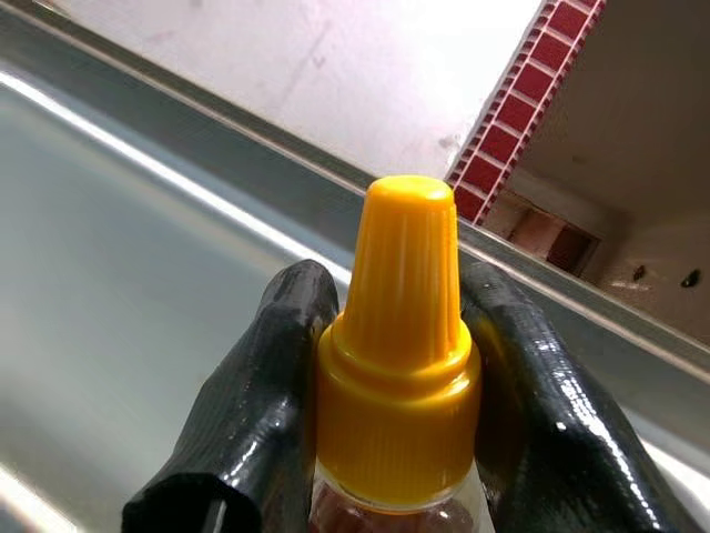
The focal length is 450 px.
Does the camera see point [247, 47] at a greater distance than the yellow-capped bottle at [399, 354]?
yes
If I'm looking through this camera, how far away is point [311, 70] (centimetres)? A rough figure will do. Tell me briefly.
The camera's distance to point [311, 70] comes out to 73 cm.
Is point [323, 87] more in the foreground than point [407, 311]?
no
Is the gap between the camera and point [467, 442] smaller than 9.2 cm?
yes
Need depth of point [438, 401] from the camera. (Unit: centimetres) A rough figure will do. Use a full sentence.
In this image, the depth of point [438, 401] is roughly 7 cm.
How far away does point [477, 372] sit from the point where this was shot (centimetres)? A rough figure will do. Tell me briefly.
The range from the camera to point [477, 372] is 7 cm.
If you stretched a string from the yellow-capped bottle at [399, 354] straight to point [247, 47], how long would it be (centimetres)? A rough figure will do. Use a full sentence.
The distance from the yellow-capped bottle at [399, 354] to point [247, 47] is 78 cm.
